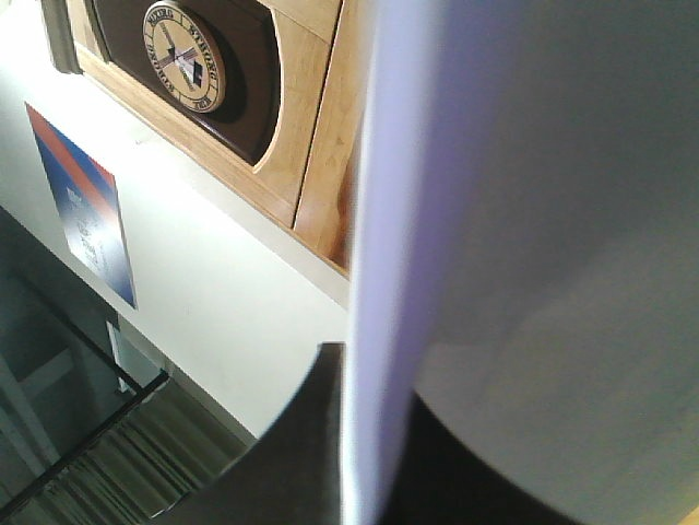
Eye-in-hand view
The point at (366, 351) and the point at (405, 295) differ in depth, and the closer of them is the point at (366, 351).
Of the two, the point at (401, 193) and the point at (427, 474), the one nearest the camera is the point at (427, 474).
The photo places the point at (649, 223) at a depth of 21.7 cm.
Straight-line distance, the point at (401, 193) to the point at (627, 350): 19.0 cm.
The photo places the point at (363, 231) at a depth of 11.8 cm.
Along the camera's viewing axis, the point at (627, 350) is 25.0 cm out.
